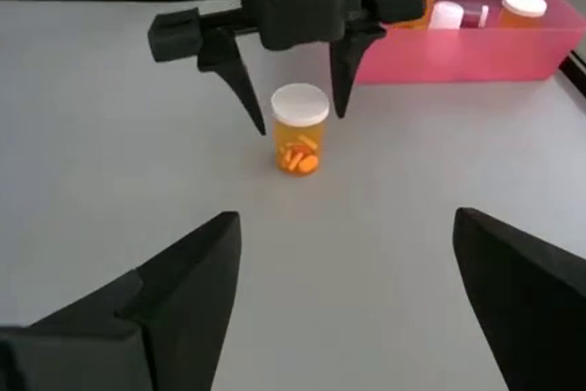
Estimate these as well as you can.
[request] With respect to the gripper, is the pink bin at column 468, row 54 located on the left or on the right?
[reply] From what I can see, right.
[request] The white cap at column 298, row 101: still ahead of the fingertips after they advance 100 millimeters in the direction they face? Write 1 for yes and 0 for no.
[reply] 1
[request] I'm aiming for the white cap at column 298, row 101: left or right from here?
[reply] Going by the photo, left.
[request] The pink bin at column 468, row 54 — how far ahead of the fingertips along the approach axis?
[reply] The pink bin at column 468, row 54 is 15.0 inches ahead.
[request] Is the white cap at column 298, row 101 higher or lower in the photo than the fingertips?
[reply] The white cap at column 298, row 101 is higher in the photo.
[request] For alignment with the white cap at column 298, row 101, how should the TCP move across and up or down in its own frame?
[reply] Go 1.1 inches left and 1.0 inches down.
